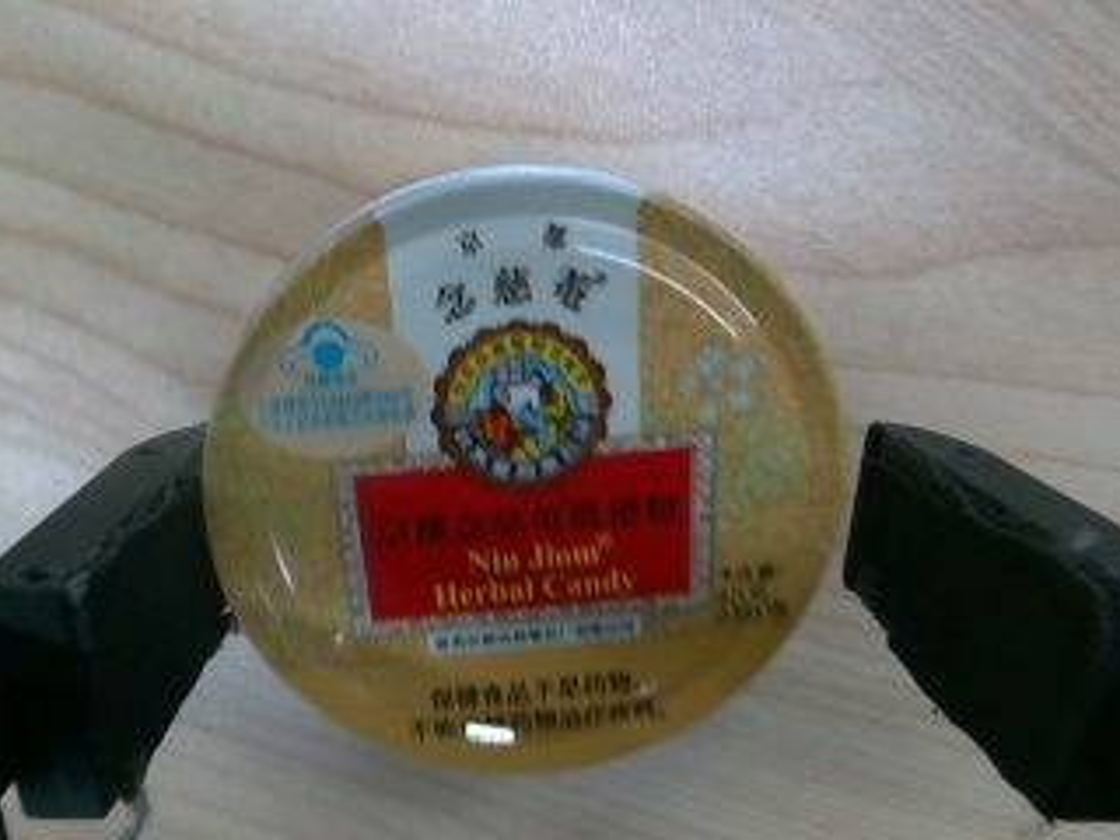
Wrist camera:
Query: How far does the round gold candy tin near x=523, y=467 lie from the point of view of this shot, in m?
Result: 0.080
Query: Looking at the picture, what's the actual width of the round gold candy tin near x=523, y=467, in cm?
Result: 6.6
